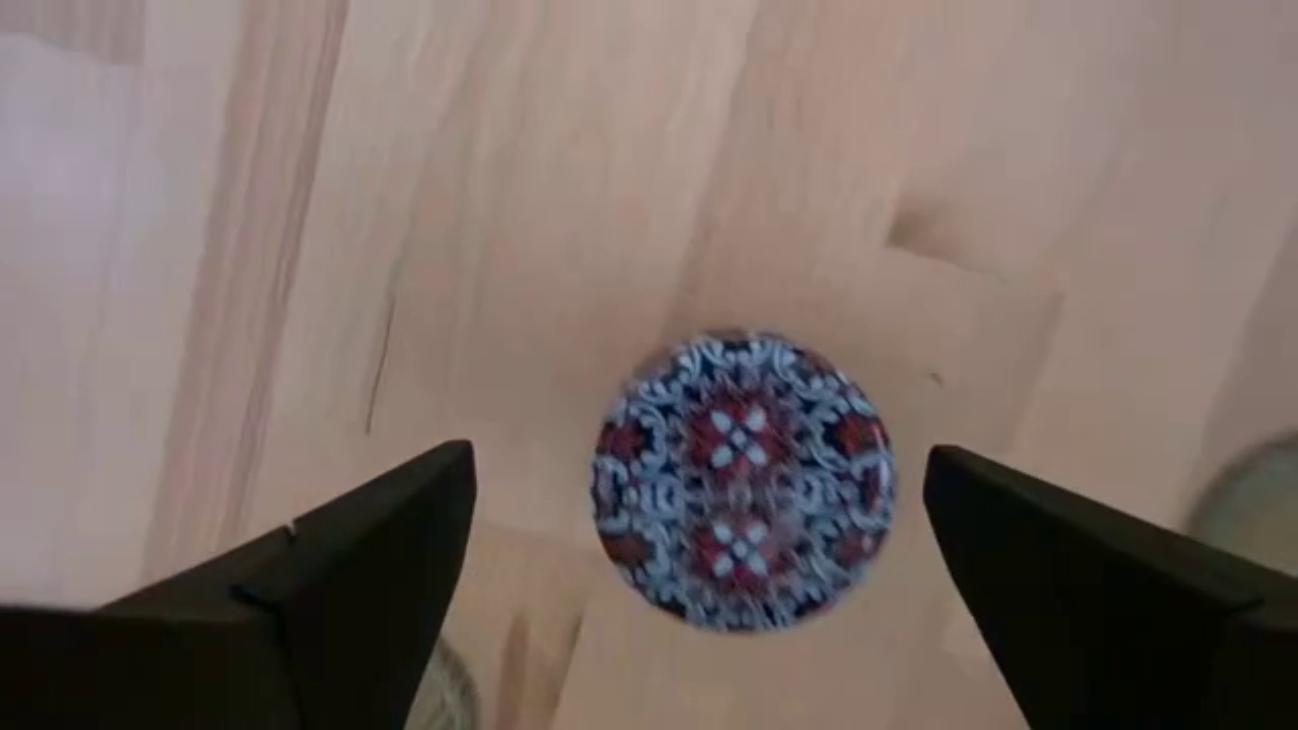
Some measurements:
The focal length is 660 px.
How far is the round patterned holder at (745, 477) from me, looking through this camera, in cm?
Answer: 12.6 centimeters
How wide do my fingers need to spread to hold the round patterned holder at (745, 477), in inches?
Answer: 2.3 inches
